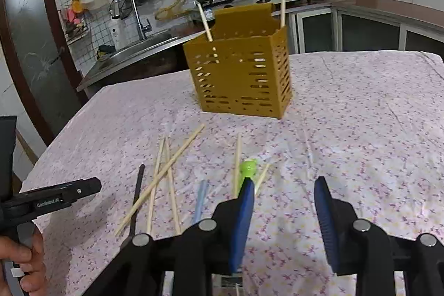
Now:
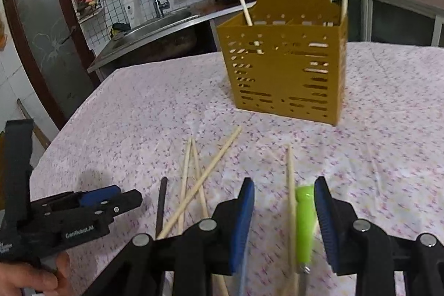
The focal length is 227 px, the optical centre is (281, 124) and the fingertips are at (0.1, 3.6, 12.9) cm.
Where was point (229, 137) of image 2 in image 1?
[194, 132]
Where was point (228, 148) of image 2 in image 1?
[193, 139]
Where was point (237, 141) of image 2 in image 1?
[200, 135]
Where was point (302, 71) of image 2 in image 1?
[249, 75]
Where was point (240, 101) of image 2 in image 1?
[204, 105]
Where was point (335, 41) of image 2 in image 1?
[269, 48]
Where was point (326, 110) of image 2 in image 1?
[271, 105]
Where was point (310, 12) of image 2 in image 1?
[257, 28]
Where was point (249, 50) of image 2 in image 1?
[209, 61]
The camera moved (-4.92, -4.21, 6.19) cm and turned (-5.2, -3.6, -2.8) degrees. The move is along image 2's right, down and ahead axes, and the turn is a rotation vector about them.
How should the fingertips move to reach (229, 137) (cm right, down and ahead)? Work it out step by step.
Same point in image 1: (194, 132)
Lens distortion: small
Corrected for the turn = (194, 132) rotated by (5.2, 3.6, 2.8) degrees = (210, 108)
Shift in y = 108 - 137 = -29 px
Pixels from centre = 108 - 124 = -16 px
Depth = (focal length * move down - pixels from centre * move ahead) / shift = (227 * (-4.21) - (-16) * 6.19) / (-29) = (-955.67 - (-99.04)) / (-29) = -856.63 / (-29) = 29.5 cm
Right of the camera: about -7.0 cm
Down from the camera: about 1.8 cm
From the fingertips = (right, down, depth) - fingertips = (-7.0, 1.8, 29.5) - (0.1, 3.6, 12.9) = (-7.1, -1.8, 16.6) cm
If I closed now, would that point be between the fingertips? no
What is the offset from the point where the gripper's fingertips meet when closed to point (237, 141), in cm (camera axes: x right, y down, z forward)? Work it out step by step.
Same point in image 1: (200, 135)
Lens distortion: small
Corrected for the turn = (200, 135) rotated by (5.2, 3.6, 2.8) degrees = (216, 111)
Shift in y = 111 - 141 = -30 px
Pixels from centre = 111 - 124 = -13 px
Depth = (focal length * move down - pixels from centre * move ahead) / shift = (227 * (-4.21) - (-13) * 6.19) / (-30) = (-955.67 - (-80.47)) / (-30) = -875.2 / (-30) = 29.2 cm
Right of the camera: about -5.8 cm
Down from the camera: about 2.3 cm
From the fingertips = (right, down, depth) - fingertips = (-5.8, 2.3, 29.2) - (0.1, 3.6, 12.9) = (-5.9, -1.3, 16.3) cm
If I closed now, would that point be between the fingertips? no
